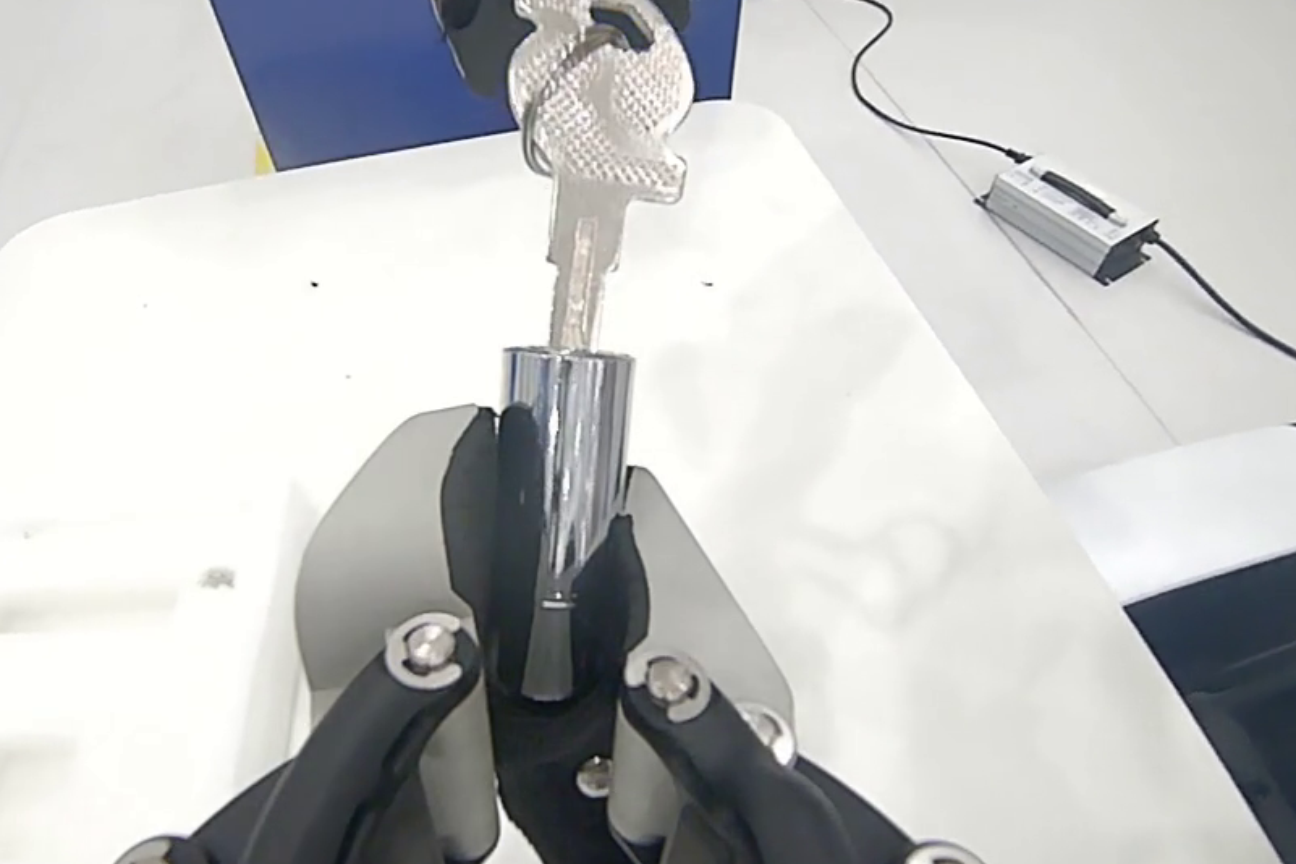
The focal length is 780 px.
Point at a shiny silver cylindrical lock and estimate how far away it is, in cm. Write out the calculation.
Position in the image: (562, 400)
Opposite edges: (548, 700), (570, 349)
Apparent size = sqrt((570 - 548)**2 + (700 - 349)**2) = 352 px
Physical size ~ 4.9 cm
Distance from the camera = focal length * physical size / apparent size = 780 * 4.9 / 352 = 10.9 cm
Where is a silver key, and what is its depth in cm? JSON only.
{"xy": [597, 109], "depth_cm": 10.4}
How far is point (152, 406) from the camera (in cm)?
45.2
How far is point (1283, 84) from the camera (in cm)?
164.9
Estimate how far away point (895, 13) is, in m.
1.915
